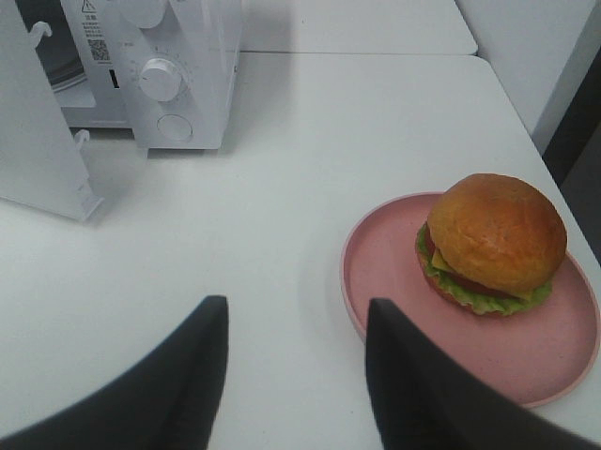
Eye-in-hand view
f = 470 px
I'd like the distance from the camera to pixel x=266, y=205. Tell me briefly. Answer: From where the picture was taken, pixel x=266, y=205 is about 48.5cm away.
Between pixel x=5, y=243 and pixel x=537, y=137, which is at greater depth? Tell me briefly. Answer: When pixel x=5, y=243 and pixel x=537, y=137 are compared by camera distance, the farther is pixel x=537, y=137.
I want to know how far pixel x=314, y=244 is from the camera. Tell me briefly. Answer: Pixel x=314, y=244 appears at a camera distance of 45.0cm.
